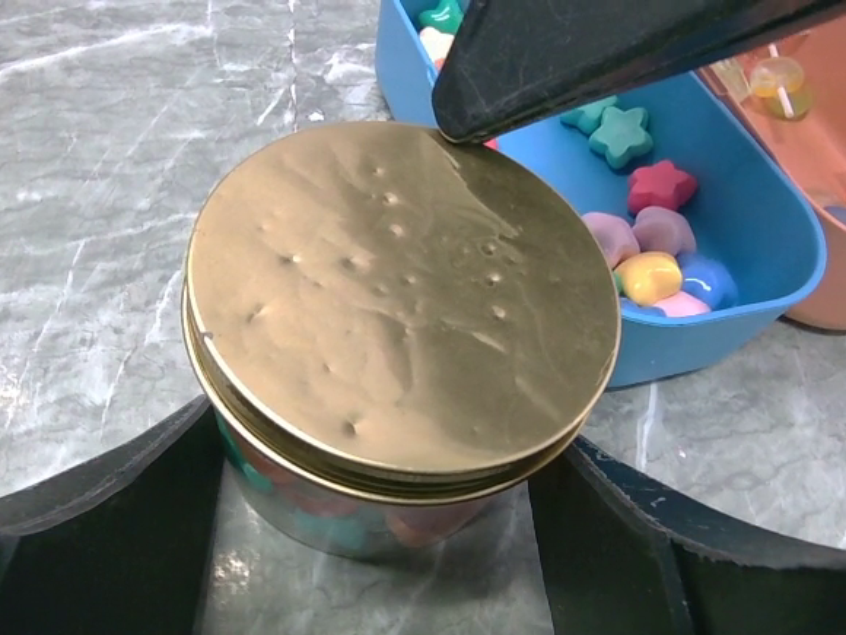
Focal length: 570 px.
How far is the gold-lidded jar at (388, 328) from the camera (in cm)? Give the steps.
Physical size ~ 8.0 cm
Edge pixels: (212, 400), (595, 244)
Size in the image = sqrt((595 - 212)**2 + (400 - 244)**2) = 414 px
Distance = focal length * physical size / size in the image = 570 * 8.0 / 414 = 11.0 cm
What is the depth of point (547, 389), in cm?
9.8
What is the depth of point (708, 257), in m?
0.20
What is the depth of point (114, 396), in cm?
15.3
